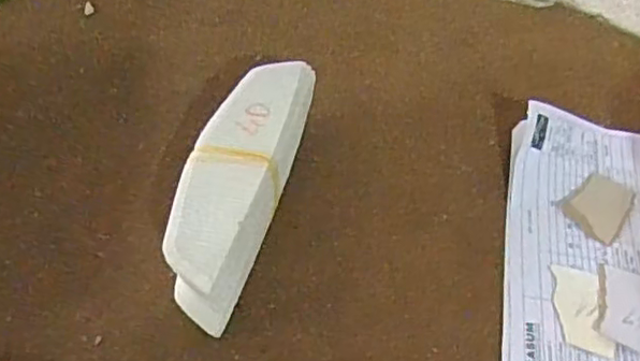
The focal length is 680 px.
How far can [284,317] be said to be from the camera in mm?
395

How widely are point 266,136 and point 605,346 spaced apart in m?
0.23

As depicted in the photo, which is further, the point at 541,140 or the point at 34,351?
the point at 541,140

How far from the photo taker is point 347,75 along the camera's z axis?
0.52 metres

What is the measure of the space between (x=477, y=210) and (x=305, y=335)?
0.15 meters

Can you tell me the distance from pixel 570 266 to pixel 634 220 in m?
0.06

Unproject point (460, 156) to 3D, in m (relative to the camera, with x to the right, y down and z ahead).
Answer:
(0.100, -0.017, 0.481)

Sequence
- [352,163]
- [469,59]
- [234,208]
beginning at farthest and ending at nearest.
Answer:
[469,59] → [352,163] → [234,208]

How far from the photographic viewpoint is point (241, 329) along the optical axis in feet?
1.27

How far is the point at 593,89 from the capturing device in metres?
0.53

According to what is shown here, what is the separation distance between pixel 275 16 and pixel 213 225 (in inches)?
9.48

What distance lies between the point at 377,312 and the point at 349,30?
251mm

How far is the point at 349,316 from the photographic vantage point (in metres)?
0.40

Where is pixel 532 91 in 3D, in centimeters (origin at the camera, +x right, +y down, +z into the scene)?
(16.4, -6.9, 52.4)

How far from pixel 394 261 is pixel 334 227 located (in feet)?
0.15

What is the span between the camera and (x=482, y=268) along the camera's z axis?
0.42 m

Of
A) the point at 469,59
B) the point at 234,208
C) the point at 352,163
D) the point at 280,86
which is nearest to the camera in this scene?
the point at 234,208

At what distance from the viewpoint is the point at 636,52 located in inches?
21.57

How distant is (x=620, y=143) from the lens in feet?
1.57

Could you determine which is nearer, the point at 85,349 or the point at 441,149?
the point at 85,349

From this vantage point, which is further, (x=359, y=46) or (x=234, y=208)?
(x=359, y=46)

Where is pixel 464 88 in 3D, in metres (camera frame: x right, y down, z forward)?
(0.112, -0.071, 0.524)

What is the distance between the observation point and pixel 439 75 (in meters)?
0.53
